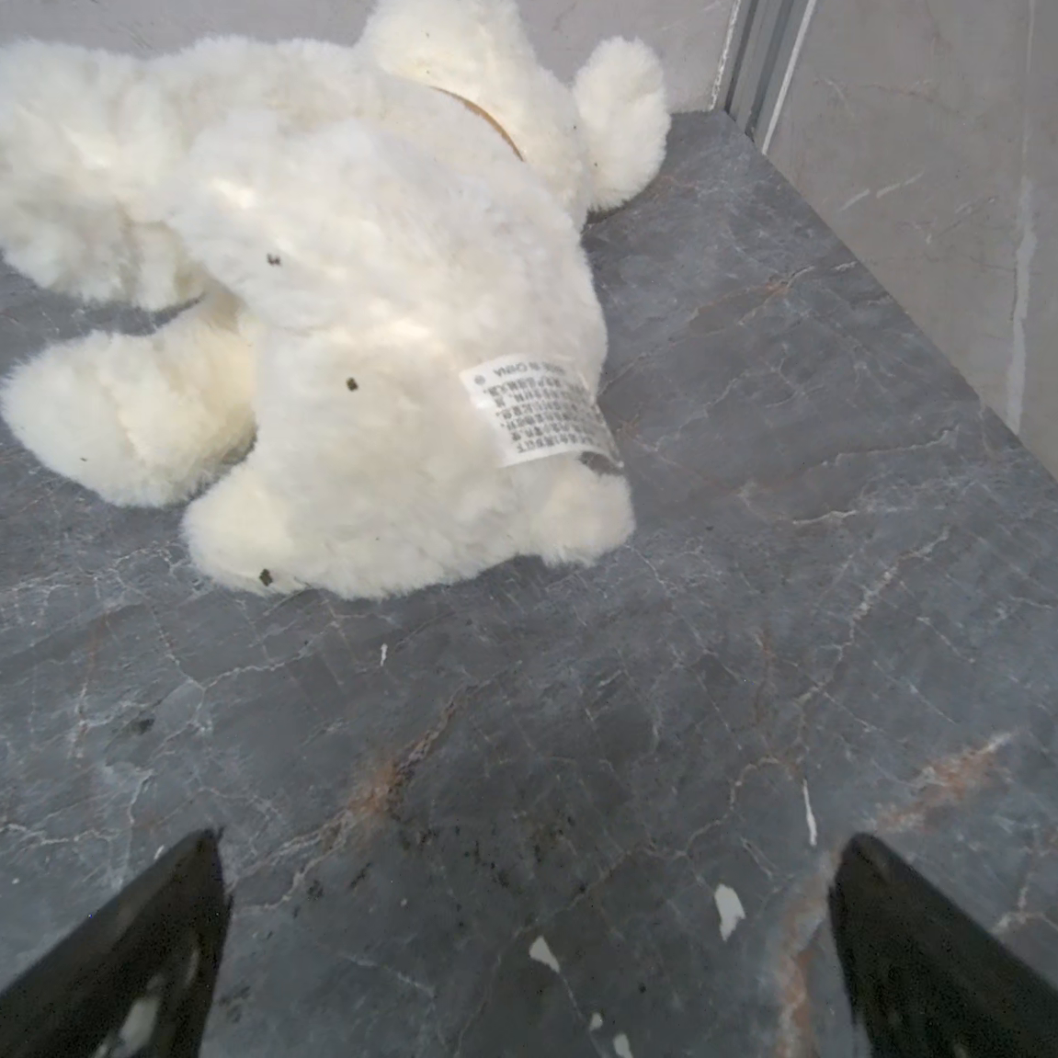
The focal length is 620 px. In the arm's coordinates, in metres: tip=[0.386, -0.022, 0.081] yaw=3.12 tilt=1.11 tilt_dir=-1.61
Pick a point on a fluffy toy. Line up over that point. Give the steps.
Fluffy toy: at (358, 337)
Where the gripper would land: (513, 914)
Offset right in the image ≈ -0.035 m
Offset up in the image ≈ 0.084 m
Image right, in the arm's axes = (cos(yaw), sin(yaw)) = (cos(3.12), sin(3.12)) = (-1.000, 0.022)
Image up, in the arm's axes = (-sin(yaw), cos(yaw)) = (-0.022, -1.000)
Move = offset right × image right + offset up × image up = -0.035 × (-1.000, 0.022) + 0.084 × (-0.022, -1.000) = (0.033, -0.085) m
Goal = tip + move = (0.386, -0.022) + (0.033, -0.085) = (0.419, -0.107) m
Distance to move = √(0.033² + (-0.085)²) = 0.091 m
Lined up to begin with (within 0.02 m)? 0.091 ≥ 0.02, so no
